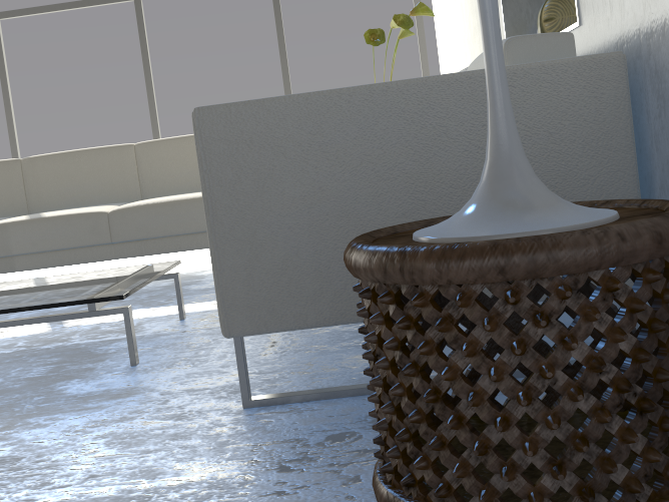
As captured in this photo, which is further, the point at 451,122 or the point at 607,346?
the point at 451,122

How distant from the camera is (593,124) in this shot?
1.62 meters

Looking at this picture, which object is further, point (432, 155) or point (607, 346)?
point (432, 155)

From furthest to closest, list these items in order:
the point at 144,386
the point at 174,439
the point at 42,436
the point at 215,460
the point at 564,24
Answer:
the point at 564,24, the point at 144,386, the point at 42,436, the point at 174,439, the point at 215,460

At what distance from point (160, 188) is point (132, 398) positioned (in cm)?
244

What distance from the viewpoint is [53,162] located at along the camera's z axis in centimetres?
426

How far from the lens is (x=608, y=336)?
99cm

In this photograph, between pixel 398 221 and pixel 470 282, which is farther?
pixel 398 221

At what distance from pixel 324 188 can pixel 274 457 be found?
1.63 feet

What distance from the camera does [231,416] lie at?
67.3 inches

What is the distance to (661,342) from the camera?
1022 mm

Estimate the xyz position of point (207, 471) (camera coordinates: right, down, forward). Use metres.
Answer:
(-0.20, 0.35, 1.42)

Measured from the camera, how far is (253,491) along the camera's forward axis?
51.3 inches

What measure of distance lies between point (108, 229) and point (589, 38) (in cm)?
234

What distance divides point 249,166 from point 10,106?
509 centimetres

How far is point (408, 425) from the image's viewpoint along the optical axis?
1085 mm

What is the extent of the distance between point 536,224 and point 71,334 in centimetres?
216

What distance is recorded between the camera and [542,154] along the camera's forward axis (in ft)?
5.34

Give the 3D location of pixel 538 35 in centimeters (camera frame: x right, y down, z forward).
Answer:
(39, -41, 169)

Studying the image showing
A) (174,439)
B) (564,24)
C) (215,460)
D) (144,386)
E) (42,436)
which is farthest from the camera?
(564,24)

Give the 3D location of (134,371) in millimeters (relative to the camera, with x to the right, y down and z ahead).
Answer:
(-498, 299, 2214)

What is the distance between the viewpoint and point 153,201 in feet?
12.1

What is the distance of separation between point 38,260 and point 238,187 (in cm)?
234
